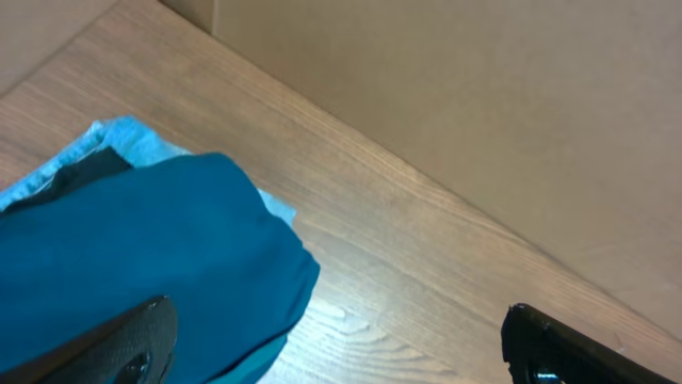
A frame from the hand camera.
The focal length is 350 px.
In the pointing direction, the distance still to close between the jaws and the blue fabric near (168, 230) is 5.8 in.
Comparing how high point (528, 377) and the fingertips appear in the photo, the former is lower.
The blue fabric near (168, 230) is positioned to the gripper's left.
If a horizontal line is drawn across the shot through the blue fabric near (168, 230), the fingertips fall below it.
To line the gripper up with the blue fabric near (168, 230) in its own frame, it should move 5.1 in to the left and 2.6 in down.
